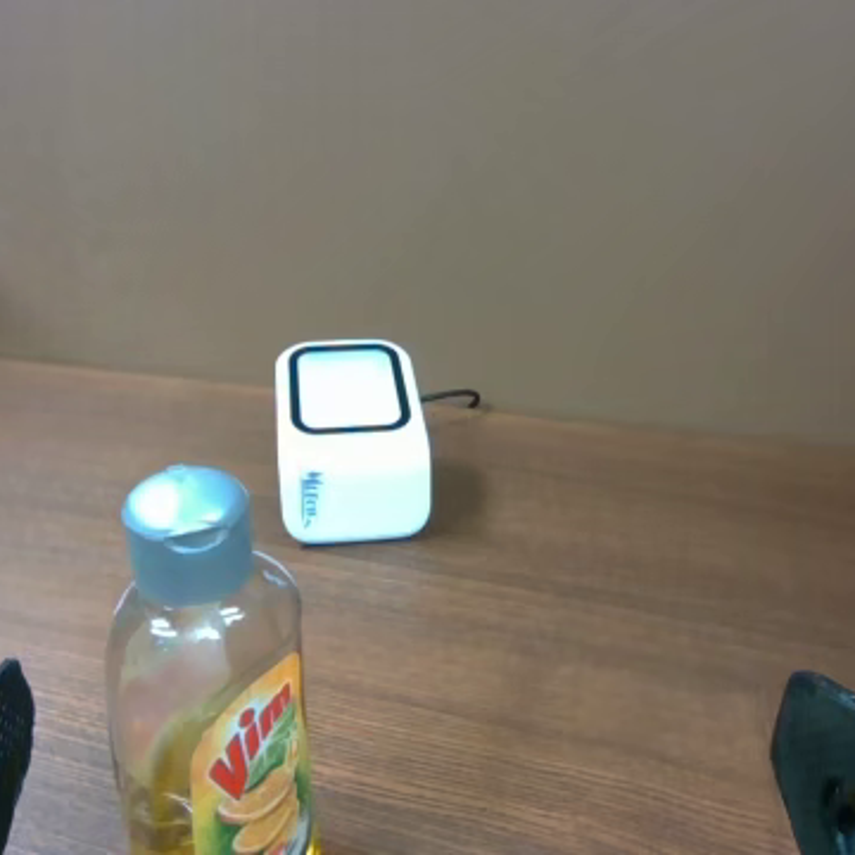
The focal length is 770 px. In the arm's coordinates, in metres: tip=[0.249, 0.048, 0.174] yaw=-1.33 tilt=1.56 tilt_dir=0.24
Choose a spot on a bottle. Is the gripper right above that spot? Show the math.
Bottle: pixel (203, 654)
Going straight down, the gripper lands: below the picture
Offset right in the picture ≈ -0.051 m
Offset up in the picture ≈ 0.083 m
Picture right, in the arm's axes = (cos(yaw), sin(yaw)) = (cos(-1.33), sin(-1.33)) = (0.238, -0.971)
Picture up, in the arm's axes = (-sin(yaw), cos(yaw)) = (0.971, 0.238)
Move = offset right × picture right + offset up × picture up = -0.051 × (0.238, -0.971) + 0.083 × (0.971, 0.238) = (0.068, 0.069) m
Target = tip + move = (0.249, 0.048) + (0.068, 0.069) = (0.317, 0.117) m
Distance to move = √(0.068² + 0.069²) = 0.097 m
Lined up (within 0.02 m)? 0.097 ≥ 0.02, so no
